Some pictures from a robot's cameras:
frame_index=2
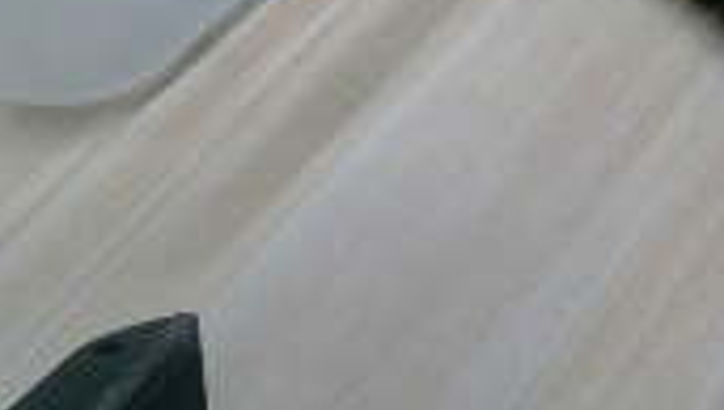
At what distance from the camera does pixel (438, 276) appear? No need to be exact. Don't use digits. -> fourteen centimetres
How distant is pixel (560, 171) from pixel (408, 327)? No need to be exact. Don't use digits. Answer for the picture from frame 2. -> four centimetres
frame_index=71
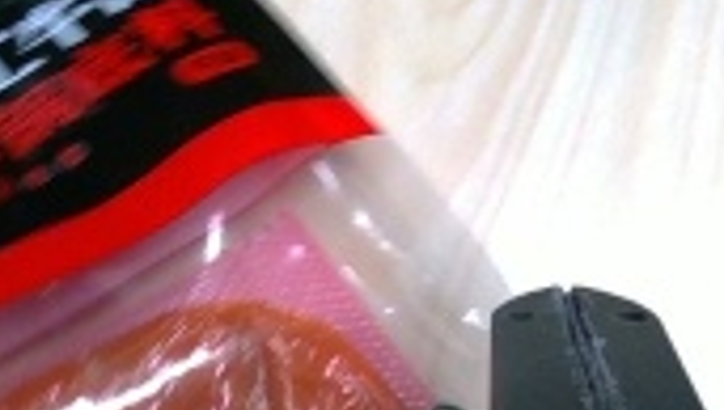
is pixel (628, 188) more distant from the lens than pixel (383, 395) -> yes
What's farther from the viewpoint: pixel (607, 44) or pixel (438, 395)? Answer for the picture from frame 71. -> pixel (607, 44)
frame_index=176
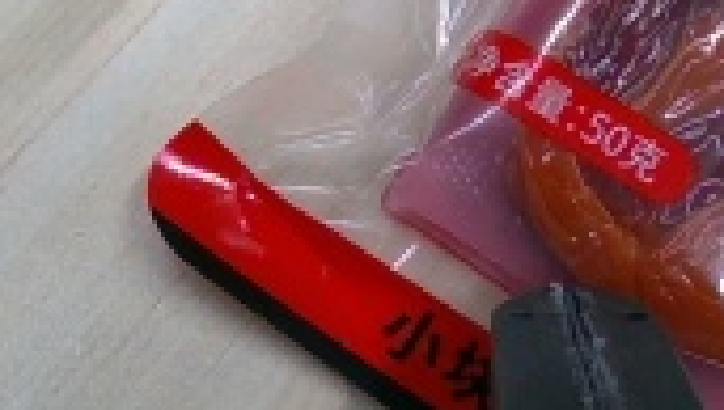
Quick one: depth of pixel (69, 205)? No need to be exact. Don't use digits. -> twelve centimetres
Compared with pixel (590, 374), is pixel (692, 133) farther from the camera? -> yes
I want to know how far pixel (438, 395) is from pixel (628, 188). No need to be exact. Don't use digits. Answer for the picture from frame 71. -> five centimetres
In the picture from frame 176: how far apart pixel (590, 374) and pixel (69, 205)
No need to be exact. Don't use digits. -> seven centimetres
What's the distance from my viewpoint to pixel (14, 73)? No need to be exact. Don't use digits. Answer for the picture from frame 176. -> thirteen centimetres
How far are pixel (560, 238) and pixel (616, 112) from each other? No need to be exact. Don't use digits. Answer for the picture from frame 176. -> two centimetres
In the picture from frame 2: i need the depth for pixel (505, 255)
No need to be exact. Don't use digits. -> fourteen centimetres
